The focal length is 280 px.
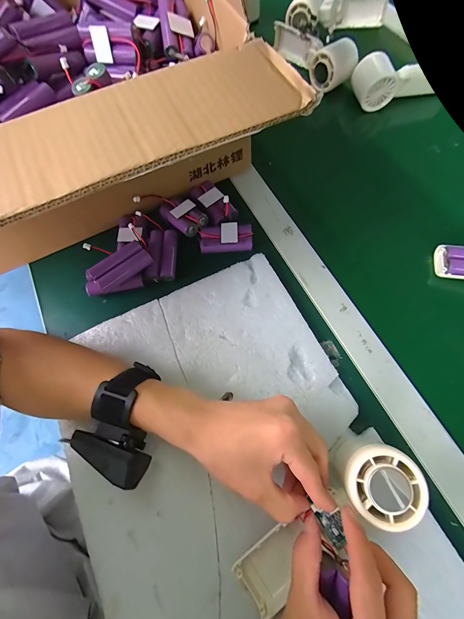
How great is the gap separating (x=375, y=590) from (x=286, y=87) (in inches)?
14.21

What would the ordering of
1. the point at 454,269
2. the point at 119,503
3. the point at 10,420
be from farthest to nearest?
the point at 10,420
the point at 454,269
the point at 119,503

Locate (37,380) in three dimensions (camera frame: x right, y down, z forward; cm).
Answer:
(-17.4, 6.3, 25.0)

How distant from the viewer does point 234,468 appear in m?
0.20

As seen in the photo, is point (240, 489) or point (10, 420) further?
point (10, 420)

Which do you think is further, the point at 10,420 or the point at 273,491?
the point at 10,420

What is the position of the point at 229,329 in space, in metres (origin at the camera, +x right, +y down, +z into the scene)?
(-0.003, 0.022, 0.314)

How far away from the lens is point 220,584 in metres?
0.23

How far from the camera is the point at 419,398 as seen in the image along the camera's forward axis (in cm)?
29.0

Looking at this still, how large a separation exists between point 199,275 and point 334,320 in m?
0.17

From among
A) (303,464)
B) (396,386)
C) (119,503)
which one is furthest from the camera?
(396,386)

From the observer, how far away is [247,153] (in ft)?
1.25

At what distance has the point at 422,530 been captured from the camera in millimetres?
244

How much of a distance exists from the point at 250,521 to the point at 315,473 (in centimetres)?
8.9

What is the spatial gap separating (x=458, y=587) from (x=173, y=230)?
435 mm

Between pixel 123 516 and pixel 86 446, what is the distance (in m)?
0.07

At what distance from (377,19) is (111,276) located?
0.63 m

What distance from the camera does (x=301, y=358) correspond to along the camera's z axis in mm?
300

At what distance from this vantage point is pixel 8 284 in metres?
1.22

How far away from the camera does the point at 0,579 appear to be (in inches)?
7.86

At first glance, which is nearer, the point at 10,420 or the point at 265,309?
the point at 265,309

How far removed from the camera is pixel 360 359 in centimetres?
30.8

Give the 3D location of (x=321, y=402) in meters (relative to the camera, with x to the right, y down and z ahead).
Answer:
(0.090, 0.095, 0.282)
